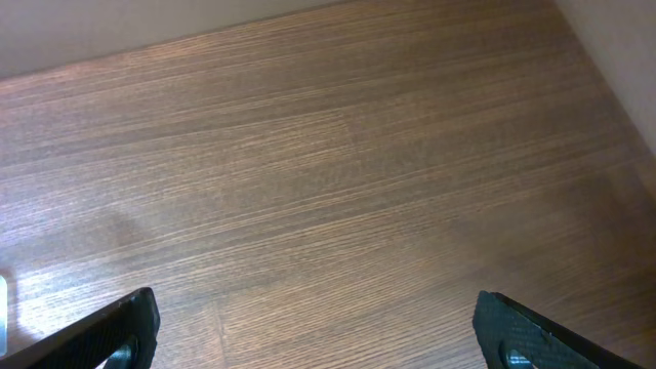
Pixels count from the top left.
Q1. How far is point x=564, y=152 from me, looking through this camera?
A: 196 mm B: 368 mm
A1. B

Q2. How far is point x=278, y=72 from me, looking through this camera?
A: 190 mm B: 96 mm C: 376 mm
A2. C

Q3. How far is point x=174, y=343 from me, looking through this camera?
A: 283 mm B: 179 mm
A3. A

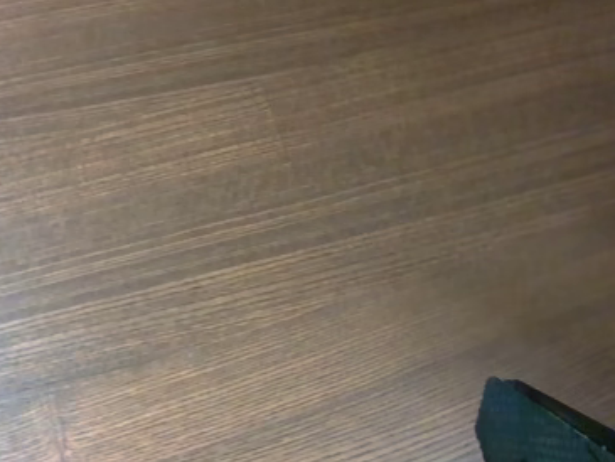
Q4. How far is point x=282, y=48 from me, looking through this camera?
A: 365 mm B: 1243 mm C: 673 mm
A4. A

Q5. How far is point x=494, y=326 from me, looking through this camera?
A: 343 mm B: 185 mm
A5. A

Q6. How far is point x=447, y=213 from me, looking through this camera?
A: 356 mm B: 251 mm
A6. A

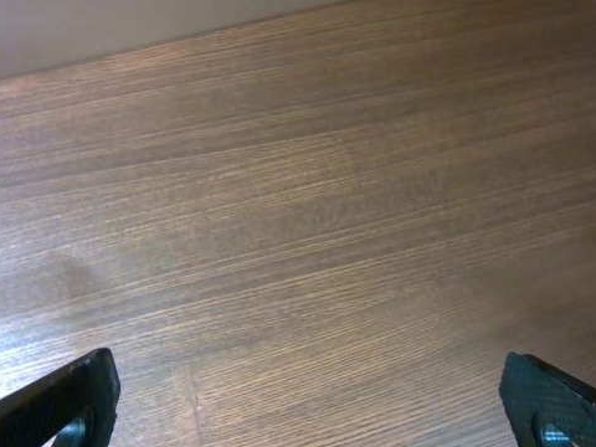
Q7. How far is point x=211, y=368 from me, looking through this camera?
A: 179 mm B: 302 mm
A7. B

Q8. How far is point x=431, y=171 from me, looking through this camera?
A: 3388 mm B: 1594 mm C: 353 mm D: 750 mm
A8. C

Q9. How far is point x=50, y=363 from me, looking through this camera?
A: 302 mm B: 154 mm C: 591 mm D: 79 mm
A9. A

